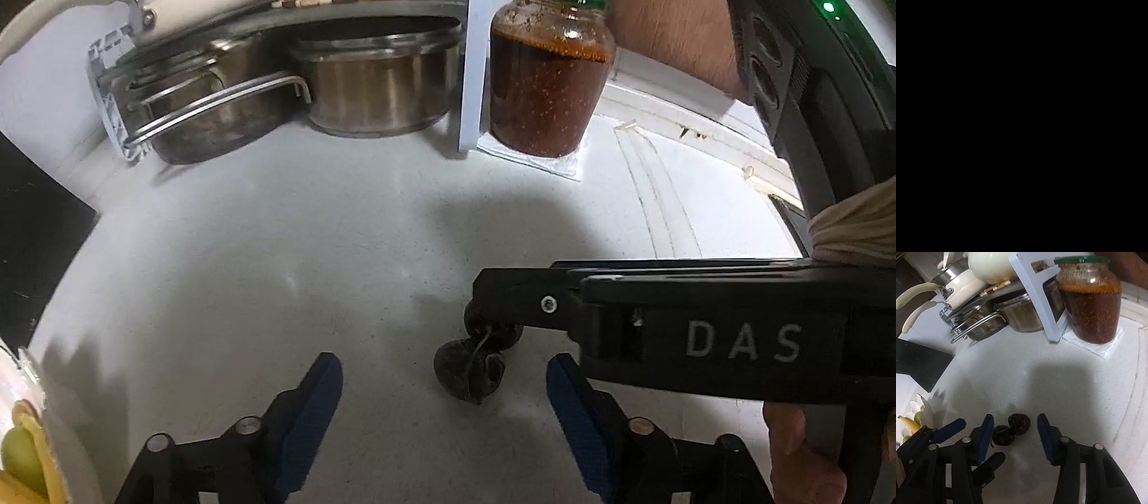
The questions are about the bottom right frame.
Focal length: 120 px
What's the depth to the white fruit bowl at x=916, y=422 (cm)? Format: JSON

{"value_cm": 19.7}

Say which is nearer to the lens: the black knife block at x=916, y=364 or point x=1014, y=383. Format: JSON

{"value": "point x=1014, y=383"}

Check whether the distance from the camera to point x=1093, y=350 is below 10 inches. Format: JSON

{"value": true}

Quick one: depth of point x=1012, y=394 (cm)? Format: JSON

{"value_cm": 18.9}

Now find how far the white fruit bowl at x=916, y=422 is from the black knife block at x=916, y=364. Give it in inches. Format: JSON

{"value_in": 7.8}

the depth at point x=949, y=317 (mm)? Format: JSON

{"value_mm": 315}

